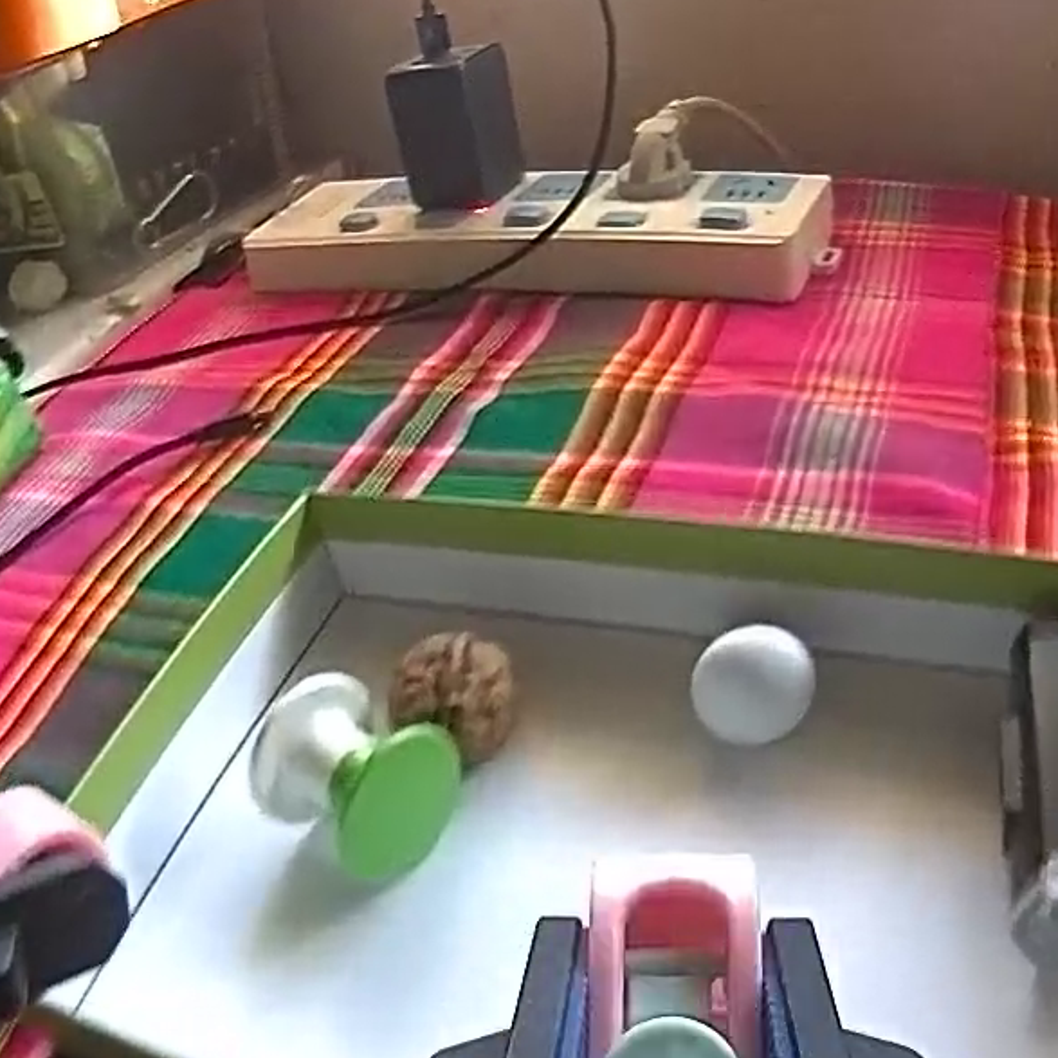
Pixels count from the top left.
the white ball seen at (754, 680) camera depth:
225mm
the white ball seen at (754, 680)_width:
26mm
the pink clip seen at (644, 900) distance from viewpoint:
114mm
